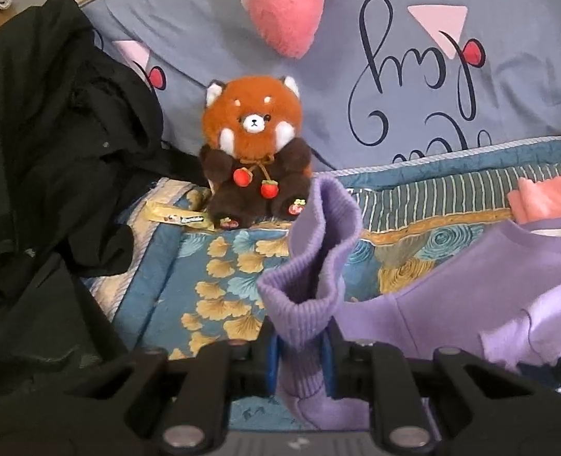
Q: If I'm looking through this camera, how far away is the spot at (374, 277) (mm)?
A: Around 506 mm.
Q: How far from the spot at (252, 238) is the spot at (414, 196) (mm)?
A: Around 261 mm.
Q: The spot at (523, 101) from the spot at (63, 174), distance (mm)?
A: Around 763 mm.
